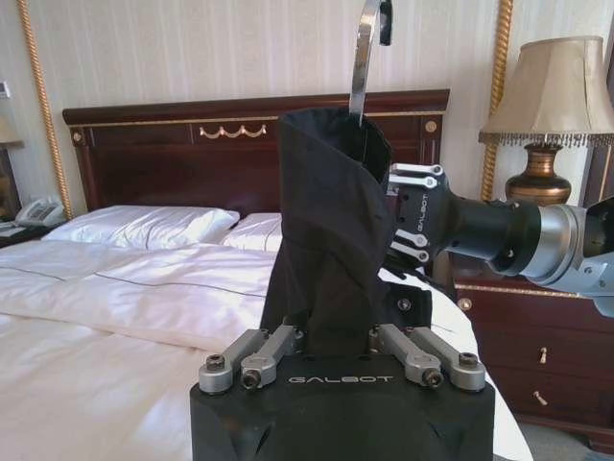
### Point [195, 251] or point [445, 77], farther from camera? Tell me briefly.
That's point [445, 77].

### how far is it point [96, 245] to point [396, 186]
Tell me briefly.
I get 5.0 ft.

### distance from camera to point [161, 26]? Tell me briefly.
About 6.0 ft from the camera.

